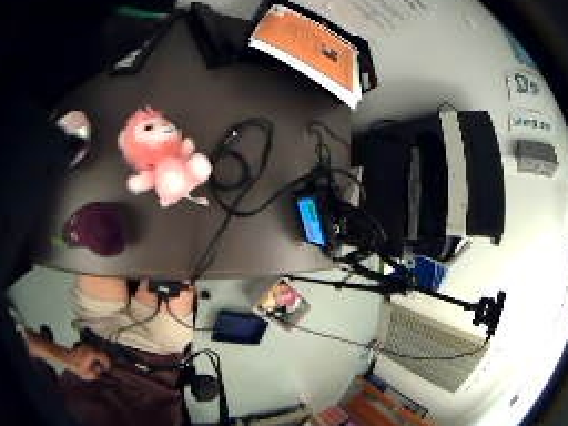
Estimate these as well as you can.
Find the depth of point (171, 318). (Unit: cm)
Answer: 34.8 cm
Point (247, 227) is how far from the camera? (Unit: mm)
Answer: 346 mm
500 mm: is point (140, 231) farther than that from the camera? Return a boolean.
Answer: false
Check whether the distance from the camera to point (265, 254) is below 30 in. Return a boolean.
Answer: true
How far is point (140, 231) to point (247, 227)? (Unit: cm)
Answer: 21.5 cm
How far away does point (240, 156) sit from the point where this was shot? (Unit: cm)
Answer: 33.1 cm
